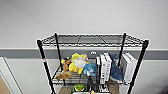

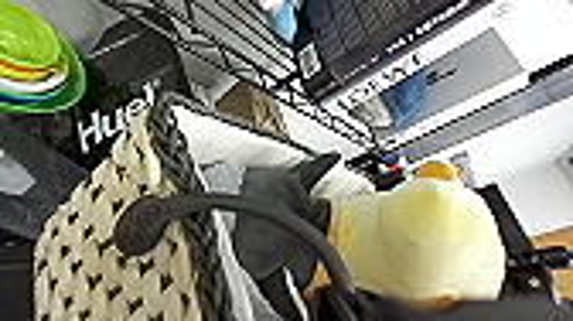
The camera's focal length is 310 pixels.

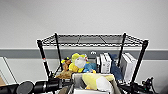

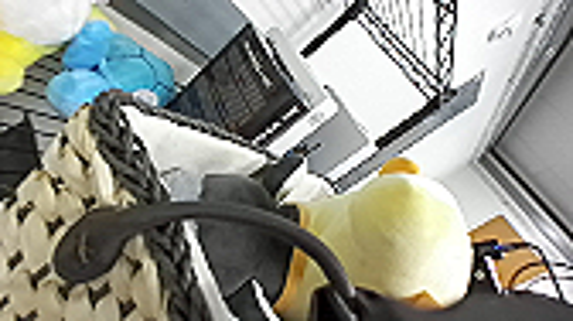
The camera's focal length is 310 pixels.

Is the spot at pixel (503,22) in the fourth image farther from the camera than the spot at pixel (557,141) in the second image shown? No.
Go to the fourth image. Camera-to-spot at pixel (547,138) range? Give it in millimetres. 2822
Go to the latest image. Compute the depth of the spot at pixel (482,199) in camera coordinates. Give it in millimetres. 4219
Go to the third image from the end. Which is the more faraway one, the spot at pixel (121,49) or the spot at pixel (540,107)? spot at pixel (540,107)
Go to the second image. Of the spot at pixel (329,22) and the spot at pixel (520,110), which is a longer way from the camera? spot at pixel (520,110)
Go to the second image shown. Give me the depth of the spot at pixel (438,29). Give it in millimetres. 365
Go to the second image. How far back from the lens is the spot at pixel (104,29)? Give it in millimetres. 675
